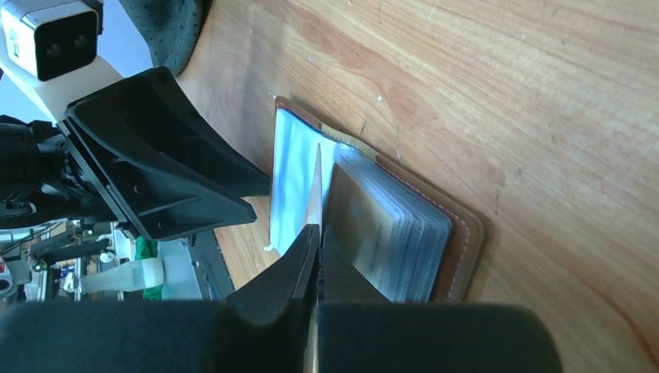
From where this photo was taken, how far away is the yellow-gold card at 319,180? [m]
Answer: Close to 0.184m.
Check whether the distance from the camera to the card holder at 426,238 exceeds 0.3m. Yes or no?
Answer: No
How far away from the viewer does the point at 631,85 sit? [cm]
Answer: Close to 8.4cm.
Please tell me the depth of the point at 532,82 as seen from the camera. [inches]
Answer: Depth: 4.1in.
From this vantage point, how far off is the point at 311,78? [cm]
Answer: Approximately 21.4cm.
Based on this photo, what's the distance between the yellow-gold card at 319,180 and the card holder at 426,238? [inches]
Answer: It comes to 2.7in.
